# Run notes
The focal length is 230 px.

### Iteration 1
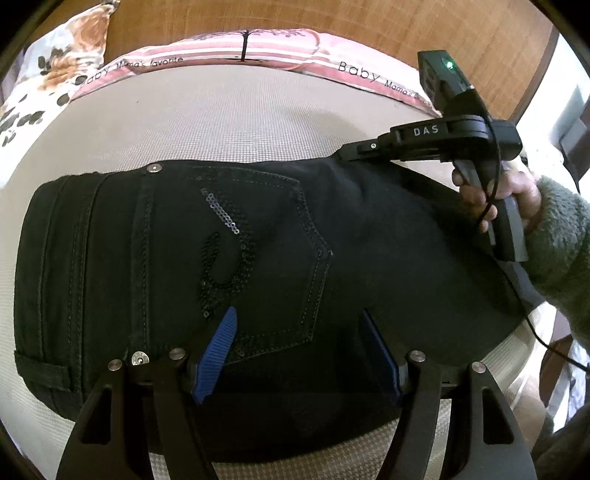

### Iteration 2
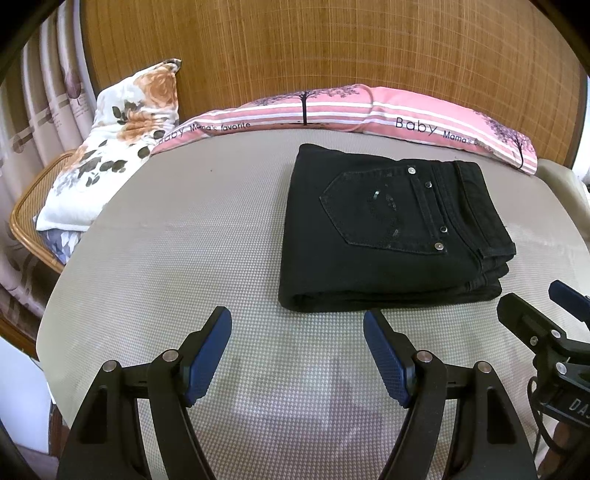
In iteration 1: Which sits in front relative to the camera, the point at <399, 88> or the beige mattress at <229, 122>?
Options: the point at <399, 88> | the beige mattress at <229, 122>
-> the beige mattress at <229, 122>
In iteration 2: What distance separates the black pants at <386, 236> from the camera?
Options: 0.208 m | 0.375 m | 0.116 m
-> 0.208 m
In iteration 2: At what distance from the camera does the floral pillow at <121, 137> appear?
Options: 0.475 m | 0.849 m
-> 0.475 m
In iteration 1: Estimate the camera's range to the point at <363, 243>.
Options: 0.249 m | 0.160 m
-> 0.160 m
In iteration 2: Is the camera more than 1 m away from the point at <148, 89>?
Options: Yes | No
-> No
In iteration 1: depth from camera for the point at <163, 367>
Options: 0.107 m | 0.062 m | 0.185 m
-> 0.062 m
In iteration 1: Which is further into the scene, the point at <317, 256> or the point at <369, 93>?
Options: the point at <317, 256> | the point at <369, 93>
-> the point at <369, 93>
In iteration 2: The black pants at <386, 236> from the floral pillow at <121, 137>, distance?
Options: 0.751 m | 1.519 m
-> 0.751 m
